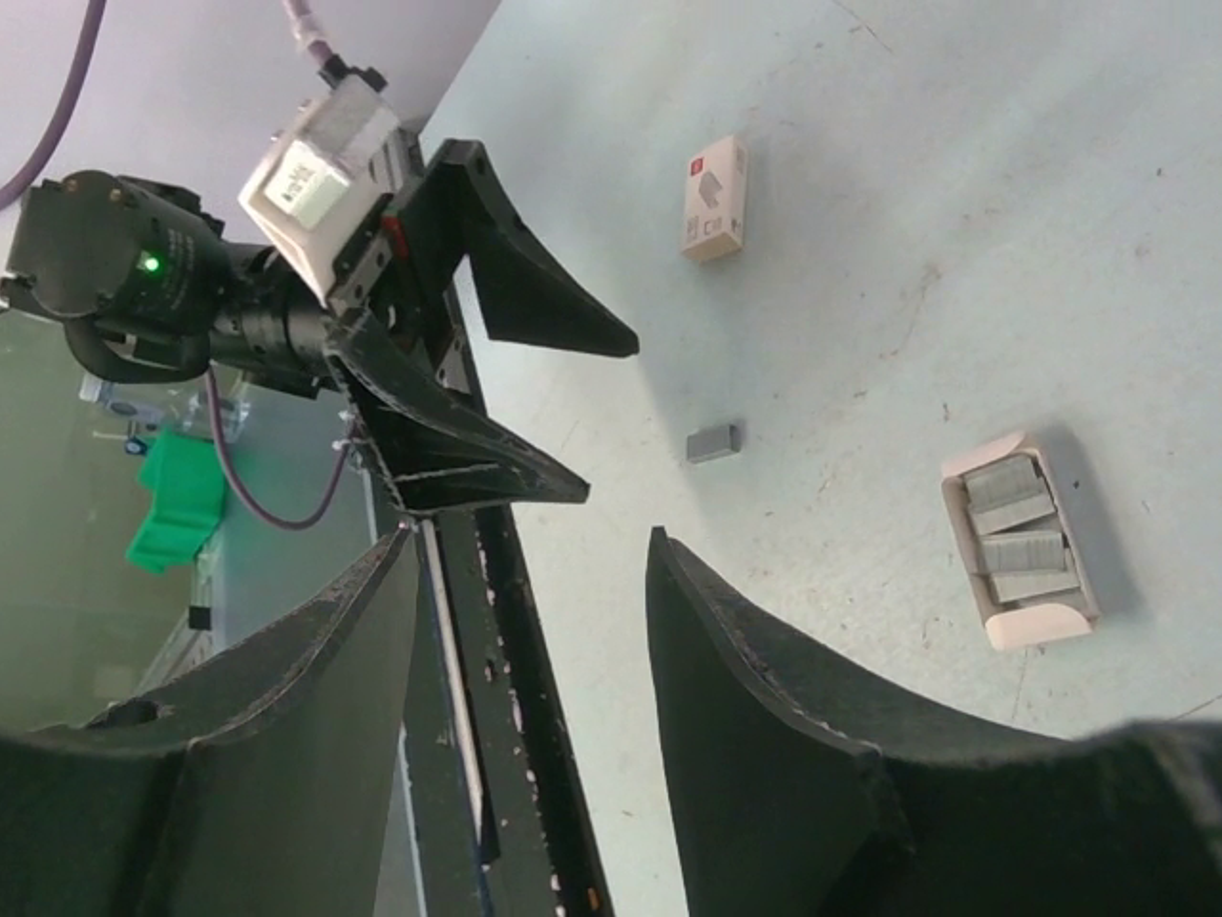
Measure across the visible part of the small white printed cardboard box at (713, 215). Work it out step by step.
Physical span: about 6.1 cm
Opposite edges: (711, 259), (718, 139)
Span in the image = sqrt((718 - 711)^2 + (259 - 139)^2) = 120 px
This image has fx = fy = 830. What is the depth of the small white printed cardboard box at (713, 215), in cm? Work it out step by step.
Depth = focal length * physical span / span in the image = 830 * 6.1 / 120 = 42.2 cm
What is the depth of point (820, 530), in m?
0.334
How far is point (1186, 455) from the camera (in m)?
0.240
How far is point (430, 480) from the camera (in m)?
0.345
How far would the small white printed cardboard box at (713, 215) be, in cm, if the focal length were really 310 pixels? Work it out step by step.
Depth = focal length * physical span / span in the image = 310 * 6.1 / 120 = 15.8 cm
